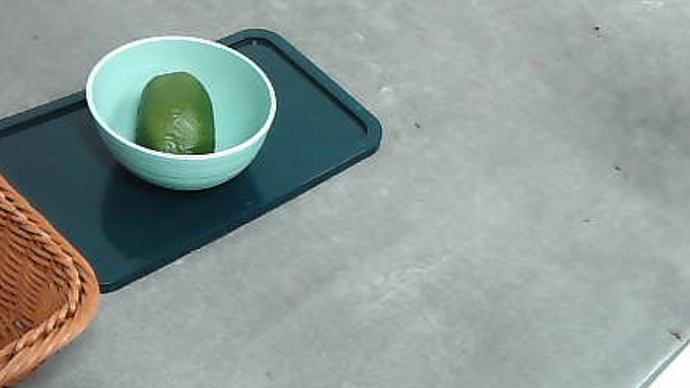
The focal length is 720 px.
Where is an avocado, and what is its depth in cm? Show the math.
Pixel: (174, 114)
Opposite edges: (138, 113), (211, 113)
Size in pixels = 211 - 138 = 73 px
Real size: about 4.9 cm
Depth = focal length * real size / size in pixels = 720 * 4.9 / 73 = 48.3 cm
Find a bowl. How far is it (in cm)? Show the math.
Pixel: (241, 93)
Opposite edges: (91, 113), (275, 113)
Size in pixels = 275 - 91 = 184 px
Real size: about 12.0 cm
Depth = focal length * real size / size in pixels = 720 * 12.0 / 184 = 47.0 cm
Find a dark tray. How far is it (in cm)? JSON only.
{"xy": [131, 225], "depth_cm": 47.8}
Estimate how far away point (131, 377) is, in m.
0.416
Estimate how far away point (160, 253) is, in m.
0.468
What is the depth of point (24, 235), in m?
0.390
